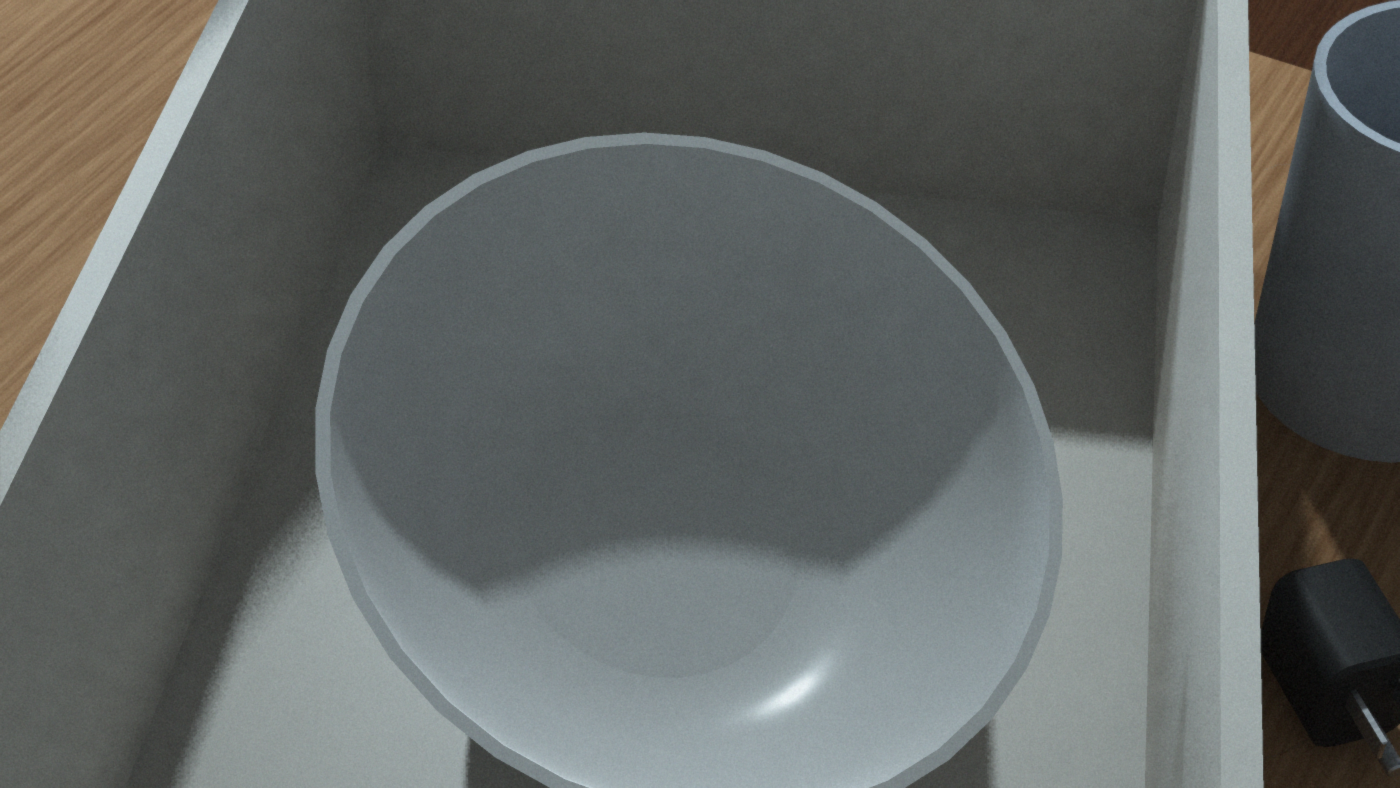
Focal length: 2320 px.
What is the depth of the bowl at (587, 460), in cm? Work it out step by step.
Physical span ≈ 16.0 cm
Edge pixels: (315, 460), (1056, 460)
Span in the image = 1056 − 315 = 741 px
Depth = focal length × physical span ÷ span in the image = 2320 × 16.0 ÷ 741 = 50.1 cm
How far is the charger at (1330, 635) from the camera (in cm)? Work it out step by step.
Physical span ≈ 4.5 cm
Edge pixels: (1330, 562), (1330, 746)
Span in the image = 746 − 562 = 184 px
Depth = focal length × physical span ÷ span in the image = 2320 × 4.5 ÷ 184 = 56.7 cm
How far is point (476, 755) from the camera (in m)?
0.571
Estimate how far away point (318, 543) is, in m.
0.620
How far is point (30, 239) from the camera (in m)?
0.711
